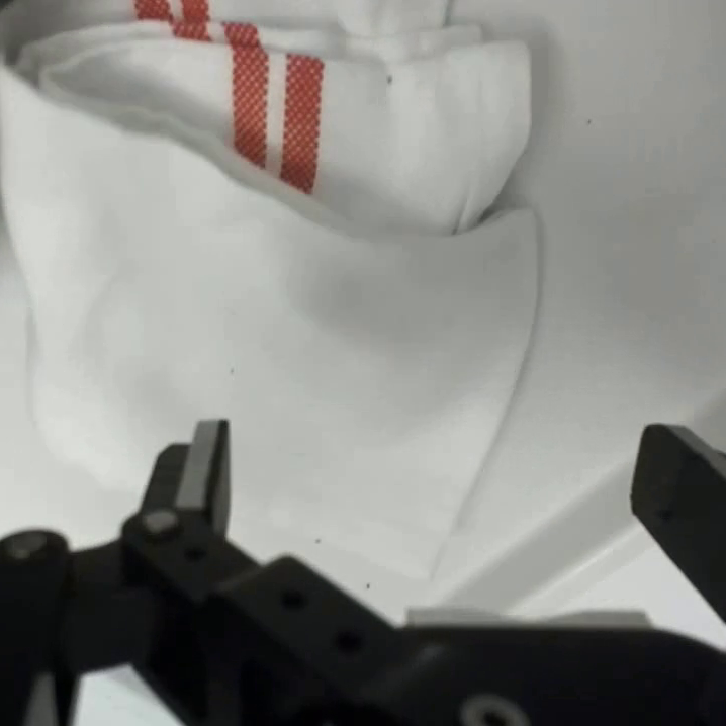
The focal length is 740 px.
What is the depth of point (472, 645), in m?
0.091
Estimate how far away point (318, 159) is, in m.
0.226
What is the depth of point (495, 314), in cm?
25.4
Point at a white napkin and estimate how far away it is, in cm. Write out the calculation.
Position in the image: (251, 301)
Edges: (29, 291), (534, 304)
Apparent span = √((534 − 29)² + (304 − 291)²) = 505 px
Real span ≈ 16.4 cm
Distance from the camera = focal length × real span / apparent span = 740 × 16.4 / 505 = 24.0 cm
